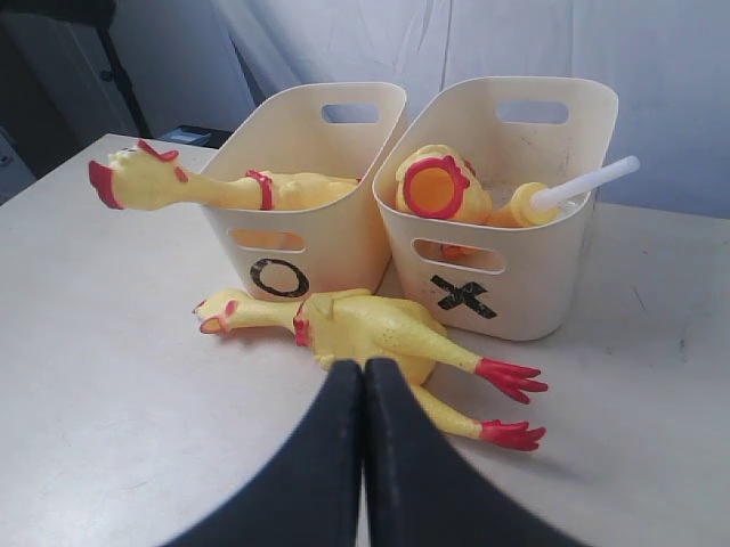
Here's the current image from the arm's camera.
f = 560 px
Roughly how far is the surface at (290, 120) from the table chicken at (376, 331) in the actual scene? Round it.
Roughly 0.35 metres.

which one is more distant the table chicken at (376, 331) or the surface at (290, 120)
The surface at (290, 120).

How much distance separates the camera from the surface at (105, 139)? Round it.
Roughly 1.03 metres.

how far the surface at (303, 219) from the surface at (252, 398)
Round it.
Roughly 0.17 metres.

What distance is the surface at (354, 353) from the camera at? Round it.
Roughly 0.47 metres.

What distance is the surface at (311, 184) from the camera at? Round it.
Roughly 0.55 metres.

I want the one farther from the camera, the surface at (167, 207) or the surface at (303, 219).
The surface at (167, 207).

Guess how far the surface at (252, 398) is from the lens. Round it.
Roughly 0.52 metres.

